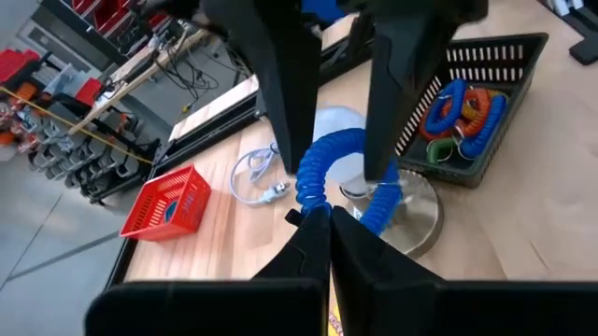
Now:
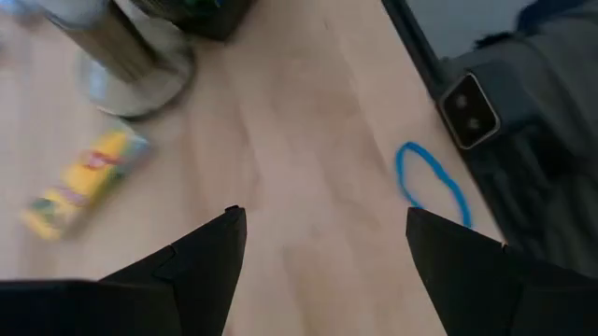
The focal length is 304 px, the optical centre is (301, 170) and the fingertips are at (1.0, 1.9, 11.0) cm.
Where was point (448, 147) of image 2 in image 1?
out of view
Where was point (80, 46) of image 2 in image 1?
[355, 206]
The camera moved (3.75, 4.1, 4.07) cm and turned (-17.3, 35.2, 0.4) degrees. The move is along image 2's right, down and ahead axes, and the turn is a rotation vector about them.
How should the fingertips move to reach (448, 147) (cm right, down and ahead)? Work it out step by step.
Match in image 1: out of view, so can't triangulate
Estimated depth ≈ 22.9 cm
Right of the camera = (x - centre x) * depth / focal length = (448 - 301) * 22.9 / 304 = 11.1 cm
Down from the camera = (y - centre y) * depth / focal length = (147 - 170) * 22.9 / 304 = -1.7 cm
From the fingertips = (right, down, depth) - fingertips = (11.1, -1.7, 22.9) - (1.0, 1.9, 11.0) = (10.1, -3.6, 11.9) cm
Between the fingers? no
